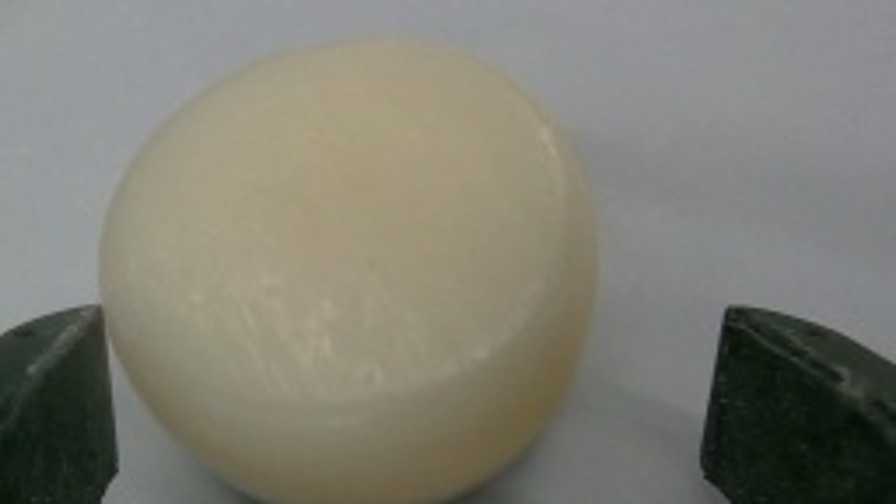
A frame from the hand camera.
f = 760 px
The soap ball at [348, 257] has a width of 2.4 inches.
